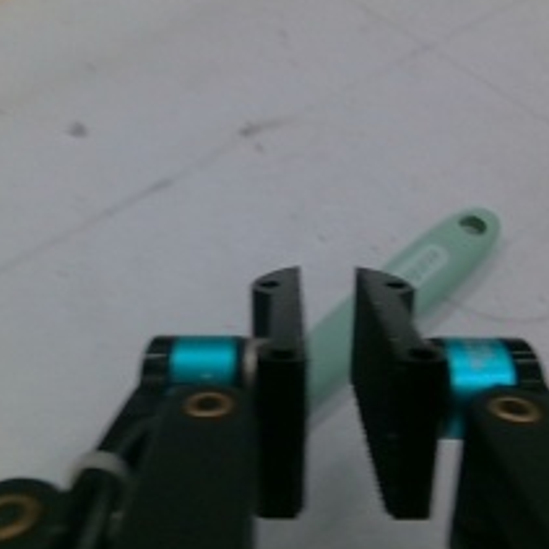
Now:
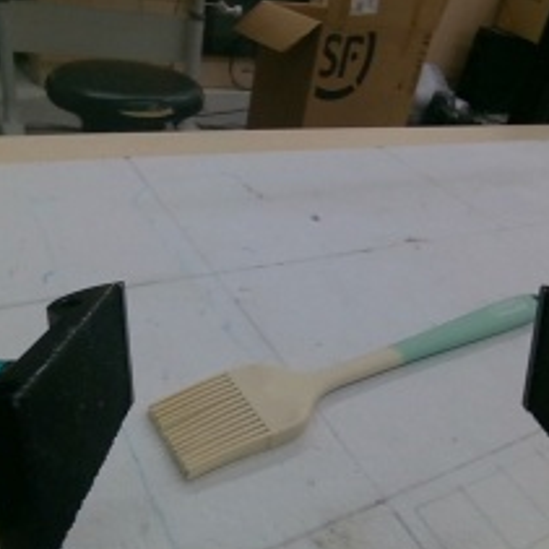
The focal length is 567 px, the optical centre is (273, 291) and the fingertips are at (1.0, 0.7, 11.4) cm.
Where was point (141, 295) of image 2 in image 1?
out of view
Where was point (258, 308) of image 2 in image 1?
out of view
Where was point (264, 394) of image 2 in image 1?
out of view
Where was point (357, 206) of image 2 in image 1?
[161, 77]
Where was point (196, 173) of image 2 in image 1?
out of view
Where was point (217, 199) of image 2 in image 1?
out of view
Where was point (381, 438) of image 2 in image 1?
out of view
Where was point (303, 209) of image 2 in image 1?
[58, 116]
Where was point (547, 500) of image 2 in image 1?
out of view
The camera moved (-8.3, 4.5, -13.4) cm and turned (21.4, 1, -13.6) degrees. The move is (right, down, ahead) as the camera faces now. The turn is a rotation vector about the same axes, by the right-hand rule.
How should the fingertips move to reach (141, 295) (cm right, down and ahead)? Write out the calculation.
Same point in image 1: out of view, so can't triangulate
Depth by eye ≈ 23.6 cm
Right of the camera = (x - centre x) · depth / focal length = (141 - 273) · 23.6 / 567 = -5.5 cm
Down from the camera = (y - centre y) · depth / focal length = (295 - 291) · 23.6 / 567 = 0.2 cm
Offset = (right, down, depth) - fingertips = (-5.5, 0.2, 23.6) - (1.0, 0.7, 11.4) = (-6.5, -0.5, 12.2) cm
Between the fingers? no
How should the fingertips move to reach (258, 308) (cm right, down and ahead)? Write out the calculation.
Same point in image 1: out of view, so can't triangulate
Depth by eye ≈ 24.1 cm
Right of the camera = (x - centre x) · depth / focal length = (258 - 273) · 24.1 / 567 = -0.6 cm
Down from the camera = (y - centre y) · depth / focal length = (308 - 291) · 24.1 / 567 = 0.7 cm
Offset = (right, down, depth) - fingertips = (-0.6, 0.7, 24.1) - (1.0, 0.7, 11.4) = (-1.6, 0.0, 12.7) cm
Between the fingers? no
